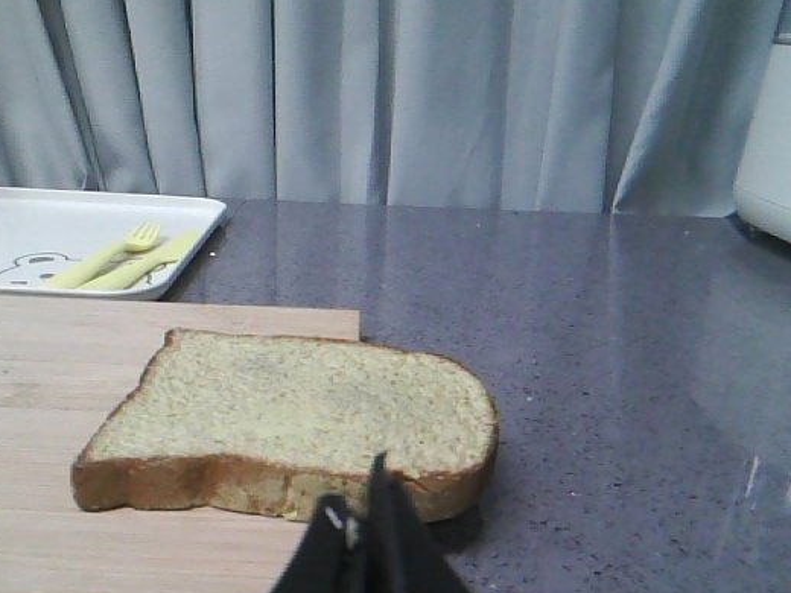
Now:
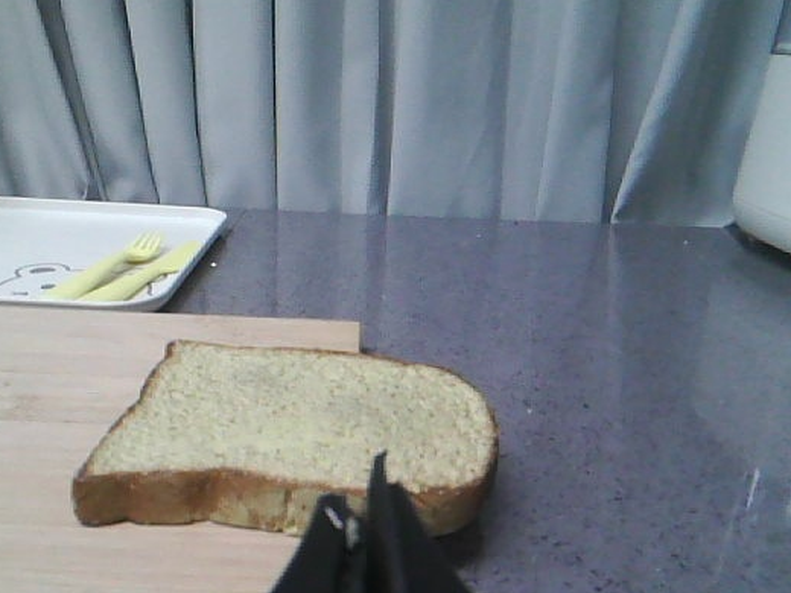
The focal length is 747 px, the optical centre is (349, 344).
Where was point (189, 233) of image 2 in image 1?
[188, 223]
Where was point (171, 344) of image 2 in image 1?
[170, 332]
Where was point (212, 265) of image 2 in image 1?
[211, 254]
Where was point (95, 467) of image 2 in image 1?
[94, 453]
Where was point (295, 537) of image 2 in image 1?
[295, 523]
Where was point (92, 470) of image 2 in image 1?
[91, 456]
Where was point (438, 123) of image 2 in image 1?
[438, 114]
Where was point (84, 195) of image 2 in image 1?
[83, 185]
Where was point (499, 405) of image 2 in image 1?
[499, 392]
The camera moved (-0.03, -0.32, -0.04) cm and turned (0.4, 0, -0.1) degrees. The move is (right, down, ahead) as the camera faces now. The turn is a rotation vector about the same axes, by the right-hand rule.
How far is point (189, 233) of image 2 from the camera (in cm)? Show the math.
In image 1: (188, 223)
Lens distortion: small
With the camera's turn undone = (188, 223) rotated by (-0.4, 0, 0.1) degrees = (188, 228)
Parallax in y = 228 − 233 = -5 px, too small to triangulate
Depth ≈ 65.0 cm
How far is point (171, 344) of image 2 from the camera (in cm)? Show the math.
In image 1: (170, 332)
Lens distortion: small
With the camera's turn undone = (170, 332) rotated by (-0.4, 0, 0.1) degrees = (170, 337)
Parallax in y = 337 − 344 = -7 px, too small to triangulate
Depth ≈ 34.4 cm
